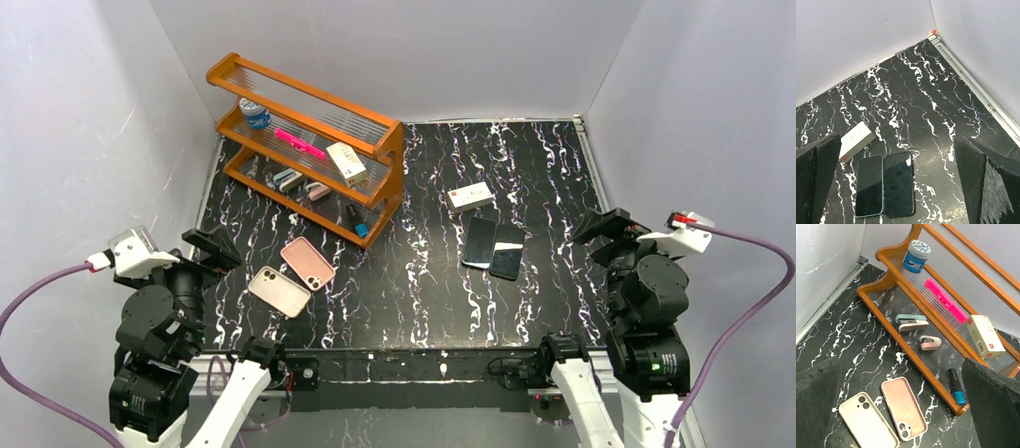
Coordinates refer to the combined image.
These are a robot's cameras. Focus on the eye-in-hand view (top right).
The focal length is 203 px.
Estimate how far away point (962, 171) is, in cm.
12.7
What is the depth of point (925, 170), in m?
0.47
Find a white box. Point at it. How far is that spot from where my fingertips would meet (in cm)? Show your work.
Where the fingertips would meet: at (896, 138), depth ≈ 14.9 cm
White box: at (855, 140), depth ≈ 55.0 cm
Forward = object depth - fingertip depth = 55.0 - 14.9 = 40.1 cm
Right of the fingertips ≈ -13.2 cm
Down from the fingertips ≈ 5.3 cm
Total distance = √(forward² + right² + down²) = √(40.1² + (-13.2)² + 5.3²) = 42.5 cm
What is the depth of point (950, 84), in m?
0.60
